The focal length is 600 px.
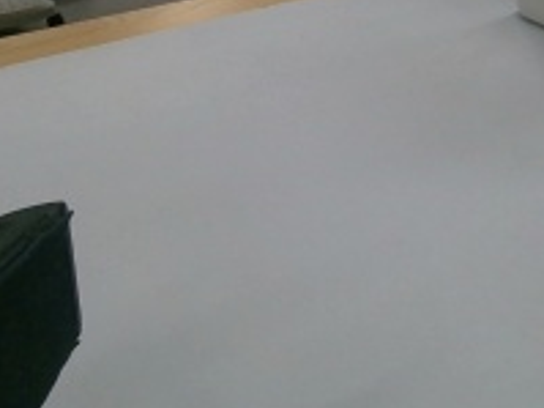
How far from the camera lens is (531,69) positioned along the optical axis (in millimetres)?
395

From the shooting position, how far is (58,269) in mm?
87

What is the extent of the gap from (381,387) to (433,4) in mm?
368

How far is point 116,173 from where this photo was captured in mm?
310

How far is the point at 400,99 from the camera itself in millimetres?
365

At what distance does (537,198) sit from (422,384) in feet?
0.427

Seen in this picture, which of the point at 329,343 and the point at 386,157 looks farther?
the point at 386,157

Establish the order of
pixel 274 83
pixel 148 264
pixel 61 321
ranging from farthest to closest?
pixel 274 83 > pixel 148 264 > pixel 61 321

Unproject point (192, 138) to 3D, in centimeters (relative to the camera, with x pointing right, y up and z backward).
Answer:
(-4.4, 3.7, -33.5)

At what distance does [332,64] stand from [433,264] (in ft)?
0.624

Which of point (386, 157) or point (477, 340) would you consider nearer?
point (477, 340)

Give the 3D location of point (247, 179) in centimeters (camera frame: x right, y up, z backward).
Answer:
(-1.2, 1.3, -30.6)

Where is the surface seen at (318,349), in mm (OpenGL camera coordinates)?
(18, -55, -226)

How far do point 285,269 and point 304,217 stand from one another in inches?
1.38

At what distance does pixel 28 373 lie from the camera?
79mm

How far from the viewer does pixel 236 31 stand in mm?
442

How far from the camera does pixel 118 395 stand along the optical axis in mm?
212

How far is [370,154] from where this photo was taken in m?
0.322

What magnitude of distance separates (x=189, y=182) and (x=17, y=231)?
22.3cm

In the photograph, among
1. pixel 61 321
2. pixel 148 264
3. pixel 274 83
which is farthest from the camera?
pixel 274 83

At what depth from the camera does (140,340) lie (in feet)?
0.751

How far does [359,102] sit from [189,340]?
196 millimetres

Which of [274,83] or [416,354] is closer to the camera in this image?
[416,354]
